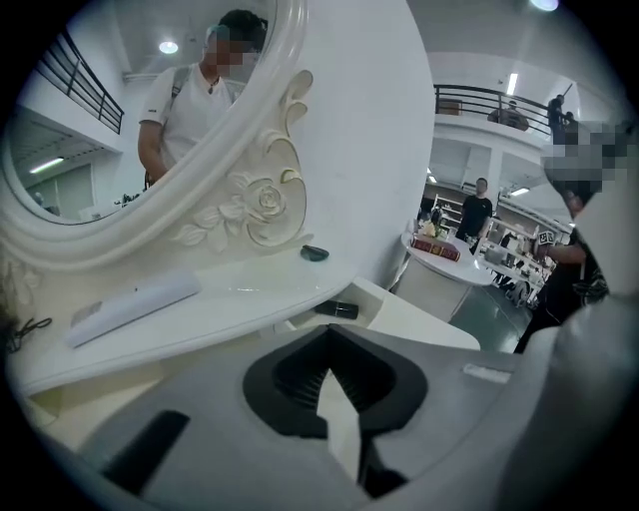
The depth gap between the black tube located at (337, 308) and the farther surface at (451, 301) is 0.381 meters.
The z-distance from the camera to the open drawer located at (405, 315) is 0.287 meters.
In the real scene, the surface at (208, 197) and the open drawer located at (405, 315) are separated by 0.406 meters, point to point.
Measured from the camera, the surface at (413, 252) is 0.715 meters away.
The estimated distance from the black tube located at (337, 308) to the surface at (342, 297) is 0.026 meters.
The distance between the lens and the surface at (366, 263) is 0.715 meters.
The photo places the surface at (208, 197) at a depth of 0.159 meters.
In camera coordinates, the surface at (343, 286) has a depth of 0.224 meters.
